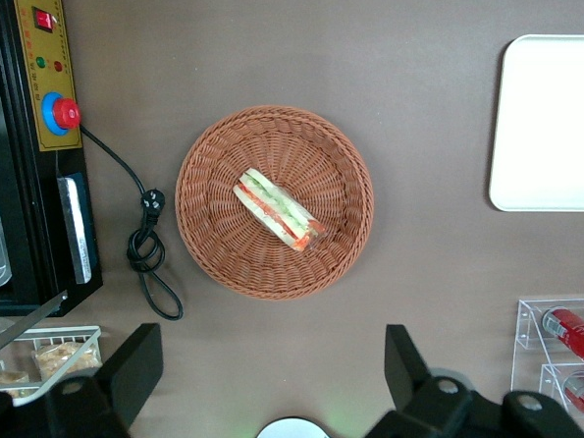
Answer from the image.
Right now, the sandwich at (277,210) is three hundred sixty-six millimetres from the gripper tips.
